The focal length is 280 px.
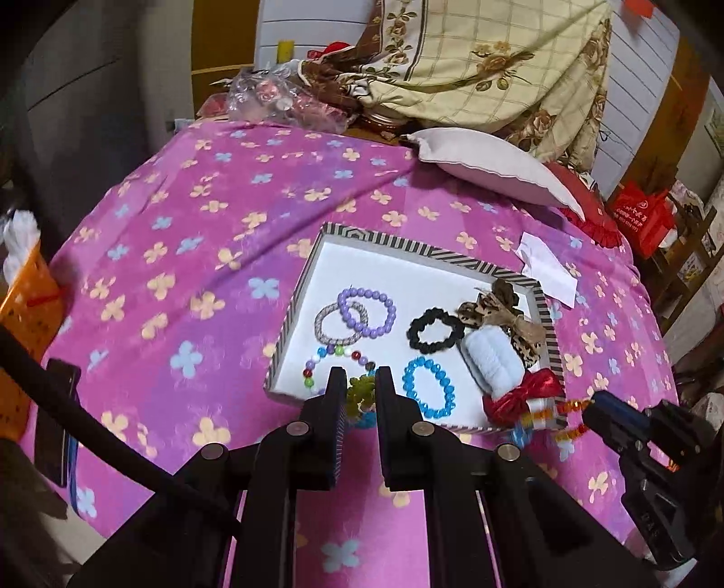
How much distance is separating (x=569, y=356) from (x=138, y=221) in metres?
0.74

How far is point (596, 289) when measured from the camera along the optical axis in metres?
0.46

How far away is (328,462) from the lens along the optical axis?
0.07m

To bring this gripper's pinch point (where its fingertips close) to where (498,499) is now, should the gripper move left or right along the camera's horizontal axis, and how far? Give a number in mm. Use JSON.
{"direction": "right", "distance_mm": 35}

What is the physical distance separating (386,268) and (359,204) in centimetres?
15.0

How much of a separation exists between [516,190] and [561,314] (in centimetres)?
28.9

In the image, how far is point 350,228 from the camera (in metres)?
0.35

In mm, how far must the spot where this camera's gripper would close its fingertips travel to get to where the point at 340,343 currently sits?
158

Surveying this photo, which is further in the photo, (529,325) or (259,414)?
(529,325)

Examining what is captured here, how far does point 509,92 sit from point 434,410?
0.94 meters

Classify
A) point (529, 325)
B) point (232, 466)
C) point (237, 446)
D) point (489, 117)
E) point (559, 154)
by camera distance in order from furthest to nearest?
point (559, 154) → point (489, 117) → point (529, 325) → point (237, 446) → point (232, 466)

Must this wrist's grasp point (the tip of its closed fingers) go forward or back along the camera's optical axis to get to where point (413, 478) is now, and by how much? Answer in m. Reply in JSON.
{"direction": "back", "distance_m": 0.064}

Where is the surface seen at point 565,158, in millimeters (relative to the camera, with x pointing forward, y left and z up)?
(787, -823, 591)

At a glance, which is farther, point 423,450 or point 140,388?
point 140,388

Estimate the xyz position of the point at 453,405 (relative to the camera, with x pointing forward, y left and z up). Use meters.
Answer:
(0.265, -0.095, -0.107)

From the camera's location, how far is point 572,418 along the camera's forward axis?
0.28 m

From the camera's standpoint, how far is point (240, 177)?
450 mm

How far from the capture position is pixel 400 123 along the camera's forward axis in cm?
71.9

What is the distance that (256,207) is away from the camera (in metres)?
0.41

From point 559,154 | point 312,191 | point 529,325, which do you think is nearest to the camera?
point 529,325

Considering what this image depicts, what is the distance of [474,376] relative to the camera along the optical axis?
289 mm

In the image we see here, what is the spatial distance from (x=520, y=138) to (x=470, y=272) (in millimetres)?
768

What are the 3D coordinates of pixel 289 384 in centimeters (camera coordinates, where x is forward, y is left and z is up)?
(25.8, 7.1, -7.9)

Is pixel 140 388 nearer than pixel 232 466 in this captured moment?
No

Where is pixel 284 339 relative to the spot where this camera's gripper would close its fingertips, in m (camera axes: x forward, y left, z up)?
(0.130, 0.075, 0.001)

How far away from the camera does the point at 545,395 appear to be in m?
0.26

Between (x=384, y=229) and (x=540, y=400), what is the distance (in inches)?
13.15
